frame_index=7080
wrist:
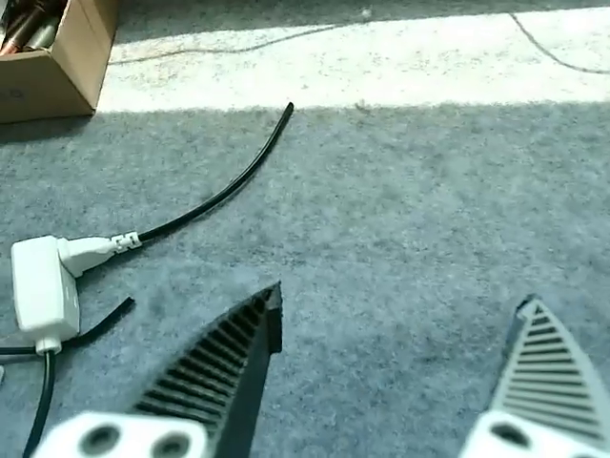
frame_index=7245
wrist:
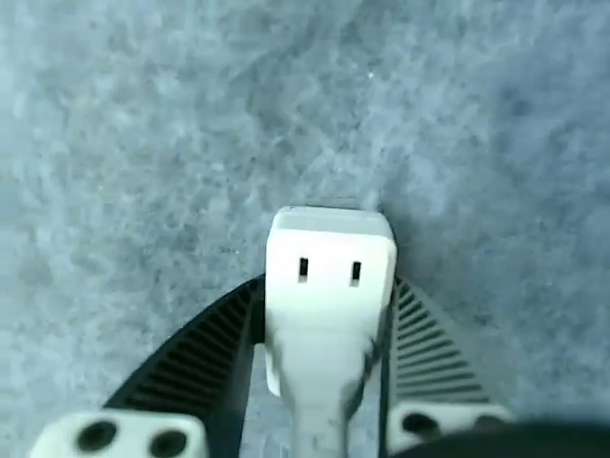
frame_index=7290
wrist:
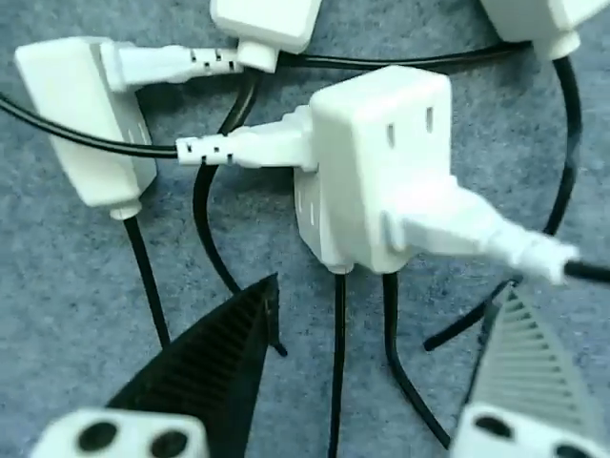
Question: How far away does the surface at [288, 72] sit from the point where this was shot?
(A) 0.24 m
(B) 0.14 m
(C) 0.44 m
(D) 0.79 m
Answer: B

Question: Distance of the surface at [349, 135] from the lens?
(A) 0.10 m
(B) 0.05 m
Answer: A

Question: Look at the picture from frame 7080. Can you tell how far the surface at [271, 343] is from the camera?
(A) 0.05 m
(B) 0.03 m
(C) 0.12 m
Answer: C

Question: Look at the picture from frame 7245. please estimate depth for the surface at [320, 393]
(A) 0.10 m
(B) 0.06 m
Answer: A

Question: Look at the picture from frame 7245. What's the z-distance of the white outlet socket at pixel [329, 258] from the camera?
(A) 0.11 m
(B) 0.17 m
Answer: A

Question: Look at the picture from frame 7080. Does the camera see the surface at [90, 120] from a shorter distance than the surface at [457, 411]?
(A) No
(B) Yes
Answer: A

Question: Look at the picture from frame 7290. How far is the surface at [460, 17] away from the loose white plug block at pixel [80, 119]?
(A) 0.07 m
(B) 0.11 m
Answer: B

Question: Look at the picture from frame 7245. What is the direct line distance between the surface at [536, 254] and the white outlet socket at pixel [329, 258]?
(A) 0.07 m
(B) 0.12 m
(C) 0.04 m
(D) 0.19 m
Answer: A

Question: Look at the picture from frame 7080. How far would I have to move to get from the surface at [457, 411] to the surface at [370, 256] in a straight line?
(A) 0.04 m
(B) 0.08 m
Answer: B

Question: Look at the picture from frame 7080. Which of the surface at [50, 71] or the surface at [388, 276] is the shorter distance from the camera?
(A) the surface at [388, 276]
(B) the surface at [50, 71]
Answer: A

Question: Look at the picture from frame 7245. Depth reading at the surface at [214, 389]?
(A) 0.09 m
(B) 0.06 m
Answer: A

